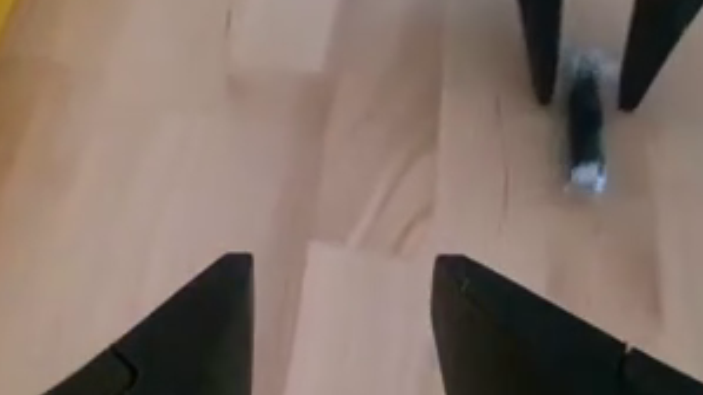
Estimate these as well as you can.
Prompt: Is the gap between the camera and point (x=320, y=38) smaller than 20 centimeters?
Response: no

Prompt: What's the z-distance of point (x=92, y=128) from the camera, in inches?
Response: Around 11.7 inches.

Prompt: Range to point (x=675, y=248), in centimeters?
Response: Depth: 32.1 centimeters.

